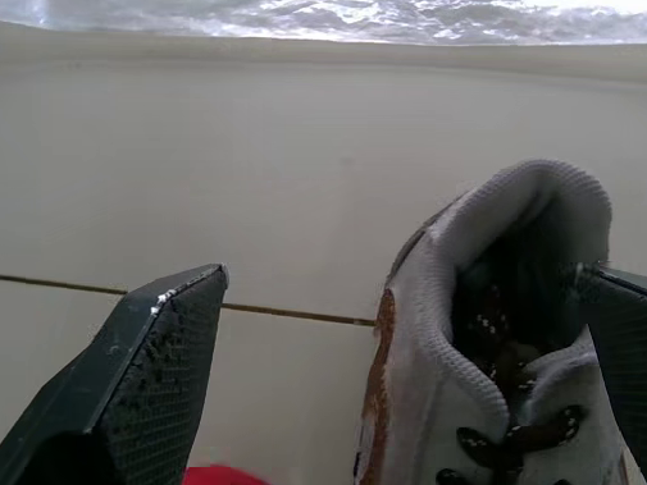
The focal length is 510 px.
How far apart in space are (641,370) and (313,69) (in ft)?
0.503

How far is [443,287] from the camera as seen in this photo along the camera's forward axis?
108mm

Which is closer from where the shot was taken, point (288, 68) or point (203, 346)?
point (203, 346)

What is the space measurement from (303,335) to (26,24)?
17.2cm

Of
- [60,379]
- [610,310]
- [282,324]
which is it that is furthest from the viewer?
[282,324]

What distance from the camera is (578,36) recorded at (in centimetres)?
18.9

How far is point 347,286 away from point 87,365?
0.323 feet

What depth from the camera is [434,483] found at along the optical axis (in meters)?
0.100

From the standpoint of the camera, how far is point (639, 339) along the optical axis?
3.05 inches

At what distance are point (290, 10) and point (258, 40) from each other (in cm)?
2.0

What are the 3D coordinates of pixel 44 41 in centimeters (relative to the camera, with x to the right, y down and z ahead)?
(-11.0, -8.0, 20.5)

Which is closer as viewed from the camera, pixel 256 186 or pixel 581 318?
pixel 581 318

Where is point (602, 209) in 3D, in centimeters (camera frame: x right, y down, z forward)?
(5.8, -0.7, 10.1)

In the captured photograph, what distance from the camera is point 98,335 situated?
7.0cm

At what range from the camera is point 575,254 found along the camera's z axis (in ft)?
0.344

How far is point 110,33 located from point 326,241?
4.92 inches

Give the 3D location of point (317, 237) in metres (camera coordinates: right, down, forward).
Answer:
(-0.002, -0.002, 0.164)

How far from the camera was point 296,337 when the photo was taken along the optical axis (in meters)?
0.151

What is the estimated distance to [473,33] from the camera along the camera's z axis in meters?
0.193

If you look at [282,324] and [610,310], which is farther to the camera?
[282,324]

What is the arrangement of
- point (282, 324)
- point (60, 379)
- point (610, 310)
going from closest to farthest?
point (60, 379), point (610, 310), point (282, 324)

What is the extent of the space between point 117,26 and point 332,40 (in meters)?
0.086

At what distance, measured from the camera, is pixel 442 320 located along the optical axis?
0.340ft
